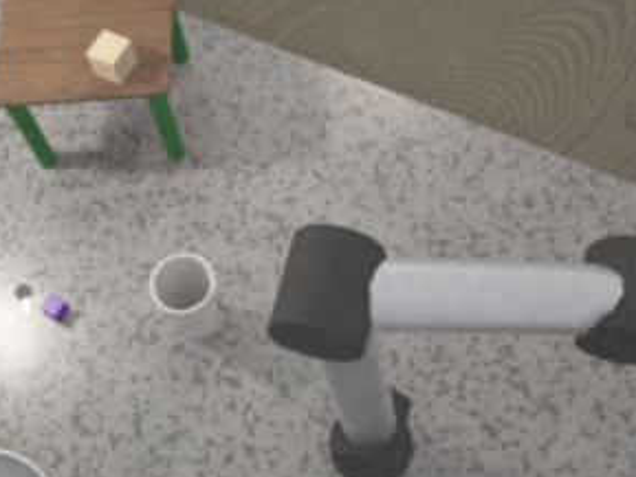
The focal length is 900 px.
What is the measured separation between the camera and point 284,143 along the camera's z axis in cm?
120.0

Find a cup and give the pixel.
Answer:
[183,291]

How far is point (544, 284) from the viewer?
651 millimetres

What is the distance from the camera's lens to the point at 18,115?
3.554 feet

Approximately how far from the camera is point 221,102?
123.4cm
